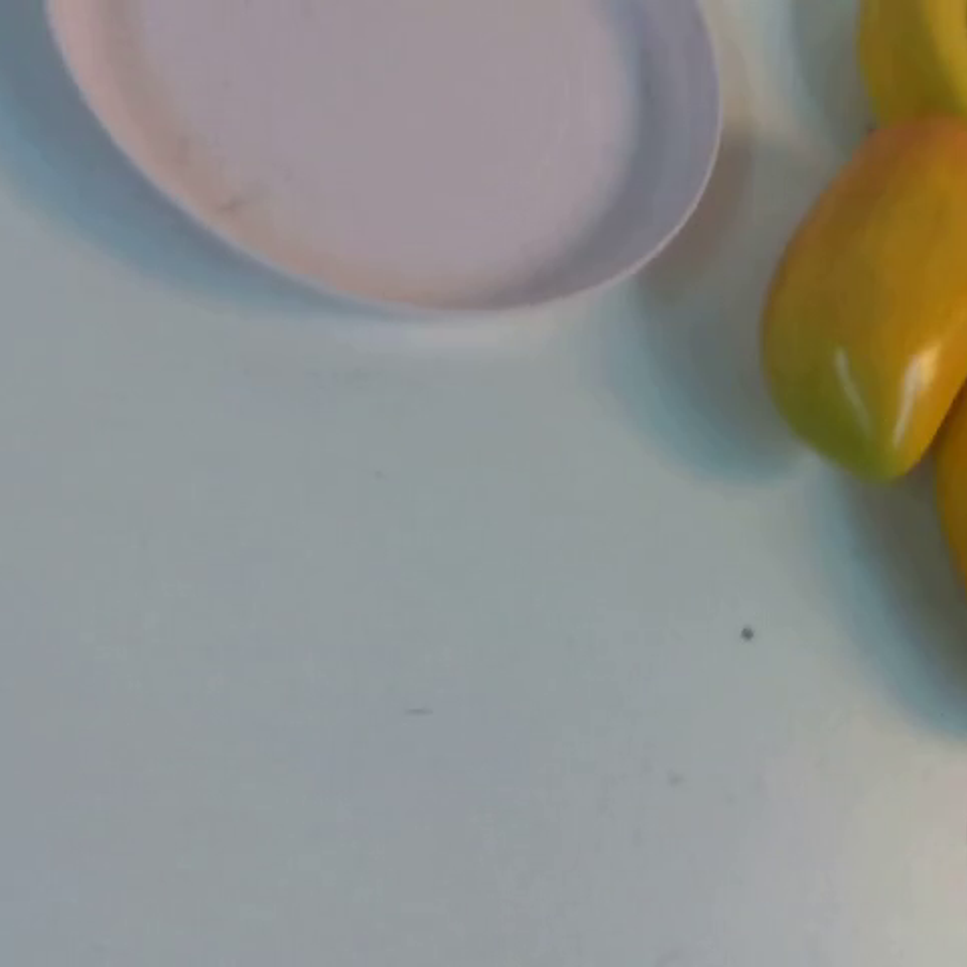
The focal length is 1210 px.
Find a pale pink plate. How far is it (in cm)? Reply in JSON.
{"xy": [405, 152], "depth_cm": 32.6}
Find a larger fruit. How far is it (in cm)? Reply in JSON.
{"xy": [919, 55], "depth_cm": 38.4}
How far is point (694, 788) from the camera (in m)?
0.301
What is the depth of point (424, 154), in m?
0.328
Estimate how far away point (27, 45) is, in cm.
29.9
